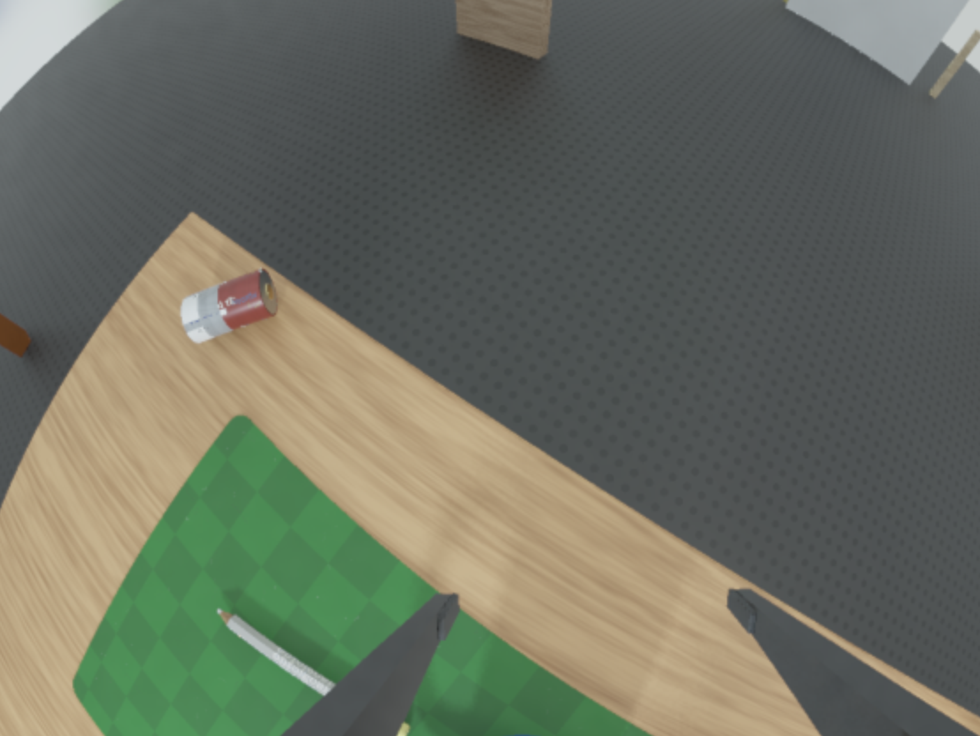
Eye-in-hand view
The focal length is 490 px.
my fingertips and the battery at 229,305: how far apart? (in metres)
0.273 m
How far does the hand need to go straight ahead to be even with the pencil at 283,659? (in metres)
0.061 m
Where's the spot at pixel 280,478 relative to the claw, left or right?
Left
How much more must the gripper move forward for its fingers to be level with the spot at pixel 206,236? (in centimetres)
14.7 cm
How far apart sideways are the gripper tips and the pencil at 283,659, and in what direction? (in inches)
6.4 in to the left
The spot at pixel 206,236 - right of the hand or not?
No
